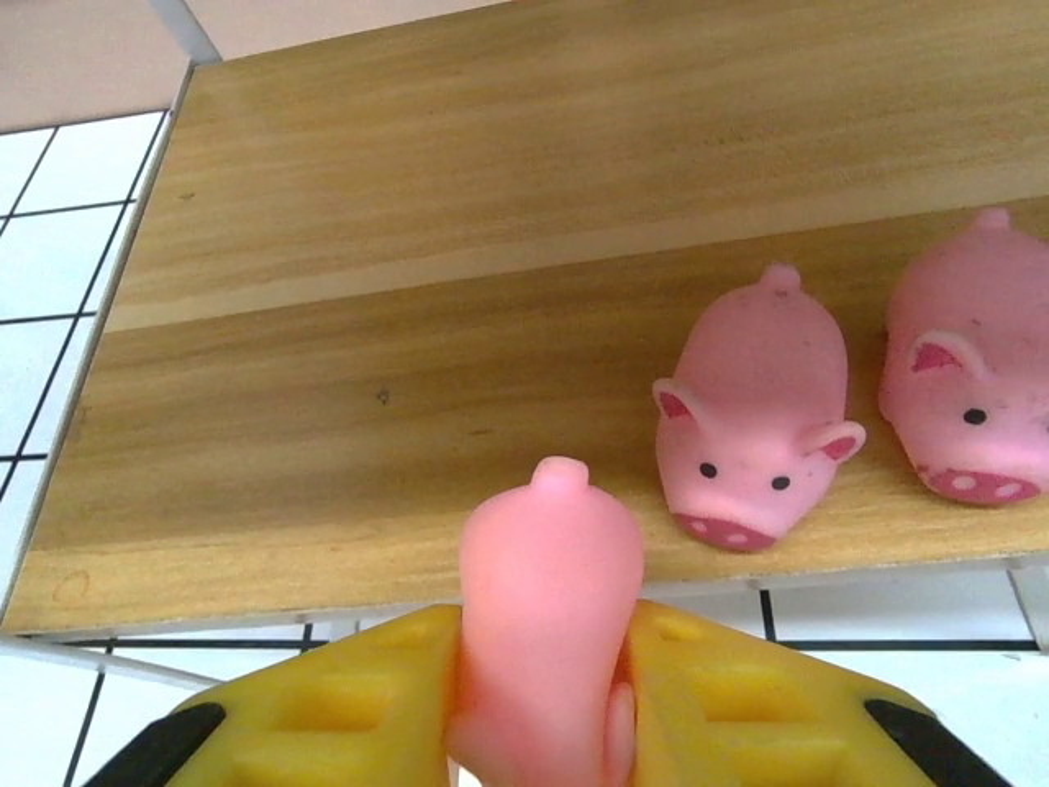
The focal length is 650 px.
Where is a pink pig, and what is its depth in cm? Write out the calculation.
Position in the image: (549, 566)
Endpoints: (462, 618), (629, 626)
Size in pixels = √((629 − 462)² + (626 − 618)²) = 167 px
Real size ≈ 2.1 cm
Depth = focal length × real size ÷ size in pixels = 650 × 2.1 ÷ 167 = 8.2 cm
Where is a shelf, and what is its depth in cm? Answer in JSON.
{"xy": [410, 328], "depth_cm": 15.7}
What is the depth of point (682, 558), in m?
0.120
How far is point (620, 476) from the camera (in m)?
0.129
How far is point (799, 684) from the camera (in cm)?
6.6
